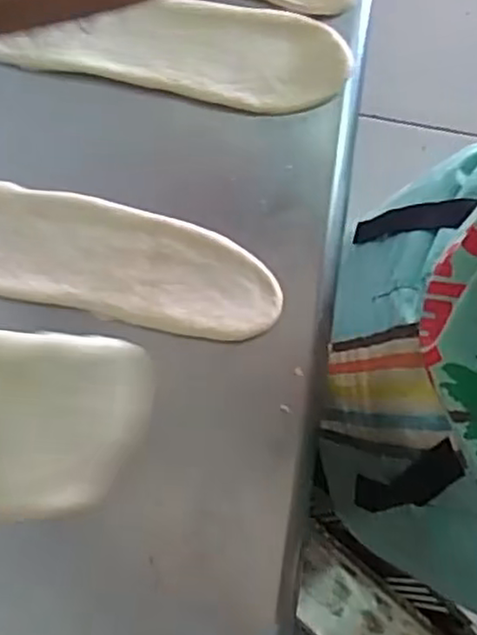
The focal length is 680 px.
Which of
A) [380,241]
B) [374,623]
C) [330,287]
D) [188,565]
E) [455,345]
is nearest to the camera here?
[455,345]

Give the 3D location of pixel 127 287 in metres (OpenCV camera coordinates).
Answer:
(-0.068, -0.018, 0.410)

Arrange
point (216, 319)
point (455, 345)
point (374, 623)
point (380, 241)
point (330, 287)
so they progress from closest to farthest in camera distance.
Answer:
point (455, 345) → point (216, 319) → point (330, 287) → point (380, 241) → point (374, 623)

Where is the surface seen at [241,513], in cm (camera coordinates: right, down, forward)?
(0.0, 20.7, 78.5)

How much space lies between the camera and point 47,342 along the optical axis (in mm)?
286

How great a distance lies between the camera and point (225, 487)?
0.782m

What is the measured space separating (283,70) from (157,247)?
0.498 ft

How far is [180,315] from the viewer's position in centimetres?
40.9

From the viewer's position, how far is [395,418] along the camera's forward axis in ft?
1.732

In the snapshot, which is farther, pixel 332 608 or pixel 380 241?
pixel 332 608

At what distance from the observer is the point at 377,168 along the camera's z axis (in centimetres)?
151.3

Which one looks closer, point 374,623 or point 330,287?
point 330,287

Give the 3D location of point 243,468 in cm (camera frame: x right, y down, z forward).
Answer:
(0.2, 16.2, 79.7)

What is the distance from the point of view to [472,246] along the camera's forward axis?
336 mm

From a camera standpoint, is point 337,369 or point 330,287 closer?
point 330,287

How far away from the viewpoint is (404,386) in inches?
20.26

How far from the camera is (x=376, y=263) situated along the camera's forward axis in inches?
24.24

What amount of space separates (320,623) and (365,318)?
73.8 centimetres

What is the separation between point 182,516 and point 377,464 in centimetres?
27.1

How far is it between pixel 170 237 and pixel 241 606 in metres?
0.472

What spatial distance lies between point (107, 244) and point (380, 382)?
252mm

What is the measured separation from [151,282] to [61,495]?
148 millimetres

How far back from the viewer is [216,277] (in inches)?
16.31
